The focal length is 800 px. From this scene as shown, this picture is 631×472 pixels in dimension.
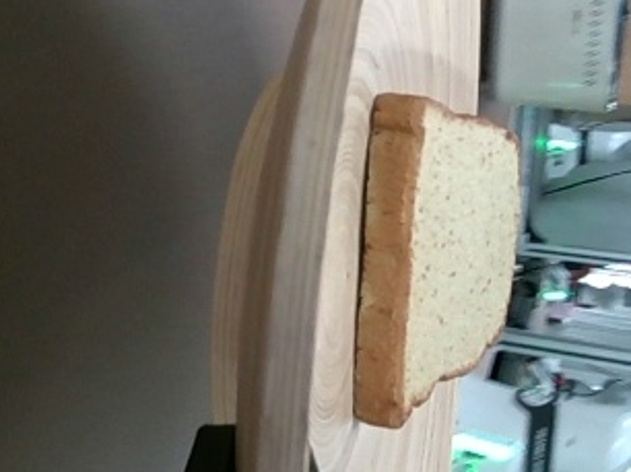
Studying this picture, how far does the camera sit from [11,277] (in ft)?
0.775

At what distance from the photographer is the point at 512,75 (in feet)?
3.630

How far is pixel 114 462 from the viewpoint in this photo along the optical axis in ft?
1.011

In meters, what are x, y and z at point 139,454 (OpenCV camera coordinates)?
(-0.070, 0.087, 0.325)

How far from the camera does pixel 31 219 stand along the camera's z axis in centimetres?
24.1

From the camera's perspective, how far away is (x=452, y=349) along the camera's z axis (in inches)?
8.53

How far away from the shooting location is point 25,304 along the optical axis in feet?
0.802

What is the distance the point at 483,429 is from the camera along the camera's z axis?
3.524 ft

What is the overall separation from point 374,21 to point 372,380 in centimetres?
9.1

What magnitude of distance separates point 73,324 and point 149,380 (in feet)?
0.206

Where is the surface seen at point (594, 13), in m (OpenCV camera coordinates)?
(0.364, -0.291, 1.022)

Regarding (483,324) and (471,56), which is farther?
(471,56)

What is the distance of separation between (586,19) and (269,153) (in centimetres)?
101.6

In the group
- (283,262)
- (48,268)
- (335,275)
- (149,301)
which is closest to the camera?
(283,262)

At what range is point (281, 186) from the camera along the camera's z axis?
11.2 centimetres

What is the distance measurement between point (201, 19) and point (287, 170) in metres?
0.231

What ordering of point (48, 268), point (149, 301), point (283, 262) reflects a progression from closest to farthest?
point (283, 262) < point (48, 268) < point (149, 301)

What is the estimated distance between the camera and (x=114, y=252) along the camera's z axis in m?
0.287

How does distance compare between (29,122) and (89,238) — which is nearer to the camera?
(29,122)

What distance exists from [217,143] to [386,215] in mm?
186

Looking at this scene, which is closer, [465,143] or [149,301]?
[465,143]

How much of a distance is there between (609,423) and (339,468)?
95.0 cm

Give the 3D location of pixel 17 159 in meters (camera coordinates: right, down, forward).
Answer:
(-0.087, -0.022, 0.230)
